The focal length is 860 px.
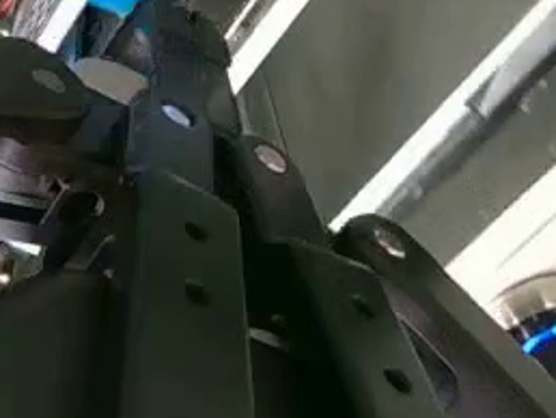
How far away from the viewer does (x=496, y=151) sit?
7.52 inches

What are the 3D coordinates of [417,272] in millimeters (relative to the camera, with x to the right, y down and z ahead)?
(18, 8, 121)

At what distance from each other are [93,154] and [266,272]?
1.07 inches

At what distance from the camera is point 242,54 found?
188 mm

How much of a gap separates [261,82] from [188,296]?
0.815ft

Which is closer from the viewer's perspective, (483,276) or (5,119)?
(5,119)

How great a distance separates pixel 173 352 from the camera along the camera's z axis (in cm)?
7.5

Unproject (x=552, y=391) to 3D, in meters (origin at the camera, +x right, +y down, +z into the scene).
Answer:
(0.031, 0.021, 0.111)

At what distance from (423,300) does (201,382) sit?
50 millimetres

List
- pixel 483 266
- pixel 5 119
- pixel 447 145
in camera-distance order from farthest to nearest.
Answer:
pixel 483 266
pixel 447 145
pixel 5 119

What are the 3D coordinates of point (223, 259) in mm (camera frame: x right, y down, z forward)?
(-6, 5, 90)

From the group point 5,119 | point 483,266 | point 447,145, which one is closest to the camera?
point 5,119

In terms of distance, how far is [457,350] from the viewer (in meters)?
0.114

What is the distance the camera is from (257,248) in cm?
11.1

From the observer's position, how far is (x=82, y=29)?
7.39 inches

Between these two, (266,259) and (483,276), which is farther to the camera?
(483,276)

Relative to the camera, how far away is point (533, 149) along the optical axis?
0.192 m

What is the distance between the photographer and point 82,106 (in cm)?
11.2

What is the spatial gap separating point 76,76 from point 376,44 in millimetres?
163

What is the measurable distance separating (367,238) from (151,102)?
0.117ft

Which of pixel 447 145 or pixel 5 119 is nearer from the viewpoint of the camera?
pixel 5 119

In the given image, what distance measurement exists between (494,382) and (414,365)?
0.066 ft

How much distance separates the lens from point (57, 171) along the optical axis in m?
0.105
